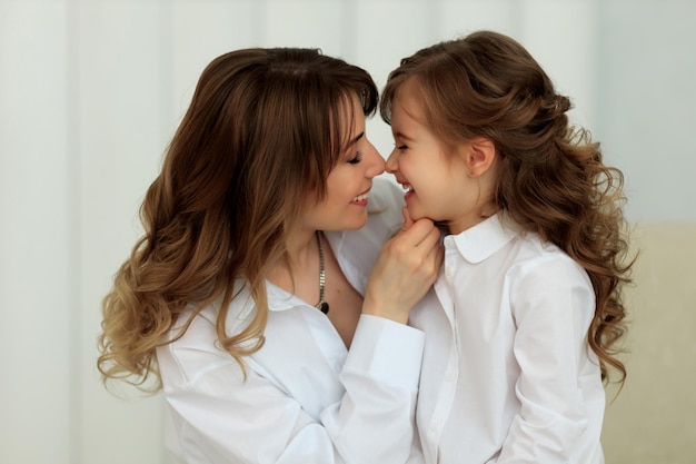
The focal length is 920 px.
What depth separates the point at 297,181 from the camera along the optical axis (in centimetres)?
140

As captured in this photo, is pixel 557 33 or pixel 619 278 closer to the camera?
pixel 619 278

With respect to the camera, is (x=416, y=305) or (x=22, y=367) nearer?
(x=416, y=305)

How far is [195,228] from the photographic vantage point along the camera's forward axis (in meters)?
1.45

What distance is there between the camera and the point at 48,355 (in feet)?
6.95

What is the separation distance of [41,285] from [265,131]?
96 centimetres

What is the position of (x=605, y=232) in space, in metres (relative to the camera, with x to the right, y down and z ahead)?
(0.41, 0.00, 1.45)

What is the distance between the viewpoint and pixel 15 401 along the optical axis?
2119 mm

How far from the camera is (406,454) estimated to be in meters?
1.40

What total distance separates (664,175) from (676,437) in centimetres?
69

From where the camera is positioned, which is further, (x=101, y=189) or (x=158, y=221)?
(x=101, y=189)

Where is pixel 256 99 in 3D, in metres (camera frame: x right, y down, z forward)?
(-0.14, -0.20, 1.38)

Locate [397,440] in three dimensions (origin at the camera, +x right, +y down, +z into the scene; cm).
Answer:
(7, 31, 138)

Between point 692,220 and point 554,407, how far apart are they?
0.89 m

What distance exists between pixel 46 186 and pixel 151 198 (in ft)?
2.19

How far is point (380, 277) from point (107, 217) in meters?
0.91

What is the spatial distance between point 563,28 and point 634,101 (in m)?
0.34

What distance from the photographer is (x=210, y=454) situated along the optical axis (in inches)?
58.4

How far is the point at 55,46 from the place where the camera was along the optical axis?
203 cm

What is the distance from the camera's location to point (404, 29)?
204cm

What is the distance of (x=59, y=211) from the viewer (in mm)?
2082
